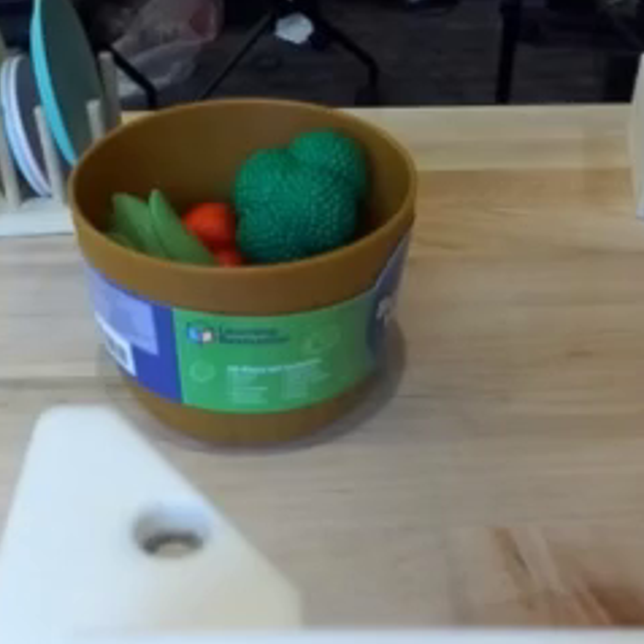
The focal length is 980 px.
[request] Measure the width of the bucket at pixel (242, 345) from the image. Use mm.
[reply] 117 mm
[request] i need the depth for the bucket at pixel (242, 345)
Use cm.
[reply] 36.3 cm
